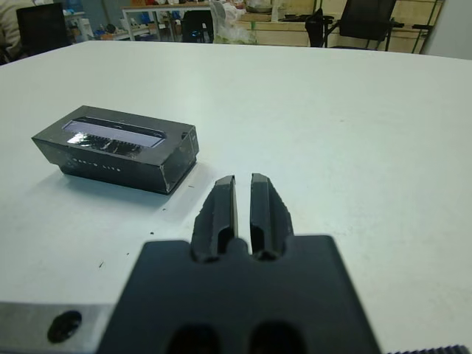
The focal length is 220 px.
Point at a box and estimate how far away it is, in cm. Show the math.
Position in the image: (119, 147)
Endpoints: (39, 133), (194, 162)
Size in pixels = √((194 - 39)² + (162 - 133)²) = 158 px
True size ≈ 12.3 cm
Depth = focal length · true size / size in pixels = 220 · 12.3 / 158 = 17.1 cm
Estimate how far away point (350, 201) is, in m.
0.158
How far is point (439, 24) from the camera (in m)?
1.700
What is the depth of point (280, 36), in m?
2.253
